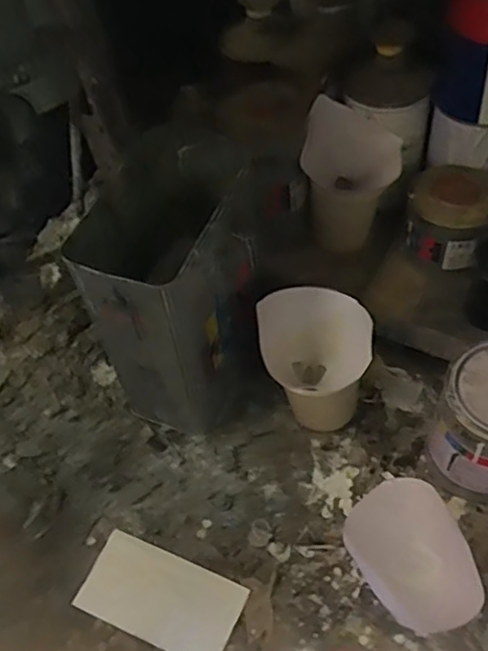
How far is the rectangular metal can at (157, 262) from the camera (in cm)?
65.1
